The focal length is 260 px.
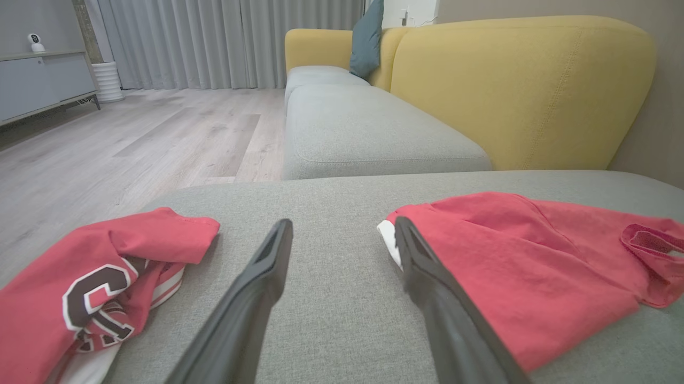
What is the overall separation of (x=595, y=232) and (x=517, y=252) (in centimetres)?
13.4

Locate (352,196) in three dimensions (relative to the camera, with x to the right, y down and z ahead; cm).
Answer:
(1.7, -1.2, 40.4)

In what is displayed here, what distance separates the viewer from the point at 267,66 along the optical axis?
3.35 m

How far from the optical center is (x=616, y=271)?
0.821ft

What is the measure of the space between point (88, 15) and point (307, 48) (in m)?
2.13

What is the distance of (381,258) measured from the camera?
11.21 inches

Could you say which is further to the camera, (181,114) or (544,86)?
(181,114)

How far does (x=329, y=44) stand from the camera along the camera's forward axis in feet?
8.22

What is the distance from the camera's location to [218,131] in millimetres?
1839

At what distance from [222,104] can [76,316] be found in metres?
2.83

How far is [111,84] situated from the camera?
2484 millimetres

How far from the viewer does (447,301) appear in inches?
2.68

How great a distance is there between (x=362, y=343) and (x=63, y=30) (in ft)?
11.92

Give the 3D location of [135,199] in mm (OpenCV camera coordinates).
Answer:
(-862, -19, 1070)

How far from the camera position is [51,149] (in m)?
1.48

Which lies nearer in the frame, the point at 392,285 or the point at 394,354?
the point at 394,354

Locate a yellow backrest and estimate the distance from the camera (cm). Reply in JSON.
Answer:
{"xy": [507, 90], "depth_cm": 69.7}

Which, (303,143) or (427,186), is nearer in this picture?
(427,186)
